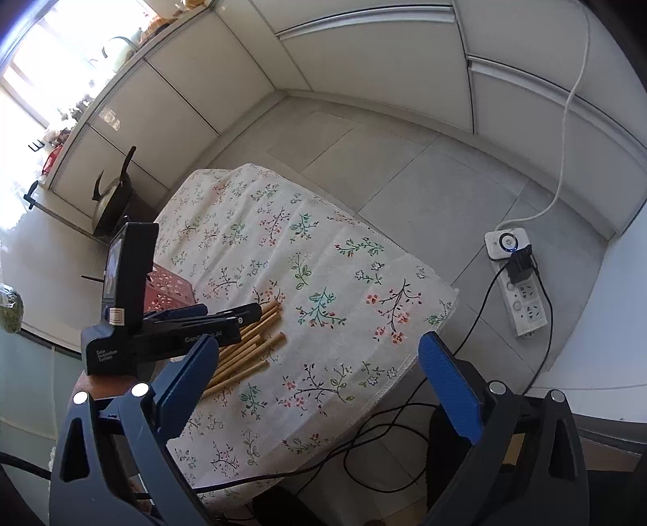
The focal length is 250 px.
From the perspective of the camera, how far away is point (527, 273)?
1.056 ft

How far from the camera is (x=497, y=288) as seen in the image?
40.1 cm

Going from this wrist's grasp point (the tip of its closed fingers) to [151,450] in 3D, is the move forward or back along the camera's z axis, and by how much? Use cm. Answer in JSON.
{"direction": "back", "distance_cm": 9.0}

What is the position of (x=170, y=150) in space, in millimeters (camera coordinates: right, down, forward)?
(-773, -608, 1020)

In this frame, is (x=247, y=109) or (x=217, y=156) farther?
(x=217, y=156)

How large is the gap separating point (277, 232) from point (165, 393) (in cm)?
28.3

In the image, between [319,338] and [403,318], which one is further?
[319,338]

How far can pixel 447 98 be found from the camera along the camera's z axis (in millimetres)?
431

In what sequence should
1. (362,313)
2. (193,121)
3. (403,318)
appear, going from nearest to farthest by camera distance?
(403,318) < (362,313) < (193,121)

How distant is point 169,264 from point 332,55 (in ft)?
2.512

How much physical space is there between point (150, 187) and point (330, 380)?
1.363 meters

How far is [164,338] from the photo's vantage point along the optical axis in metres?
0.142

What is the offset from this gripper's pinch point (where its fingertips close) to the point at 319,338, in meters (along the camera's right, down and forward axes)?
(-0.001, 0.035, 0.115)

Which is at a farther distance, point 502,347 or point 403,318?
point 502,347

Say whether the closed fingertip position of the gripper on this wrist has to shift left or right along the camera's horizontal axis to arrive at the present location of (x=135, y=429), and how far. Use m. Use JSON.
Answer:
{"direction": "left", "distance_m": 0.053}

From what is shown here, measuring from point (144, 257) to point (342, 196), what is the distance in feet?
1.936

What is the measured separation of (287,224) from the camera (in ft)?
1.078

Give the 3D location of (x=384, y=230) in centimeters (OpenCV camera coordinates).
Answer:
(15.3, -8.8, 57.1)

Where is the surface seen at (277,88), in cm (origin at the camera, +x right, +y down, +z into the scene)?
(-23.5, -99.4, 111.4)

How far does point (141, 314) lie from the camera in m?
0.142

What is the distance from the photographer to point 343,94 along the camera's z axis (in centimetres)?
77.0

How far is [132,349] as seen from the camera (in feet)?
0.419

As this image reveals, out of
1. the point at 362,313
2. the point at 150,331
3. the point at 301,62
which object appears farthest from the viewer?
the point at 301,62

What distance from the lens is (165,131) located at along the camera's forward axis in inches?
37.00

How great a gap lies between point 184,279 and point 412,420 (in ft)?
1.585

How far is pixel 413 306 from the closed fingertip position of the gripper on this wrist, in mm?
119

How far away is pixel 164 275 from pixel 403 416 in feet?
1.592
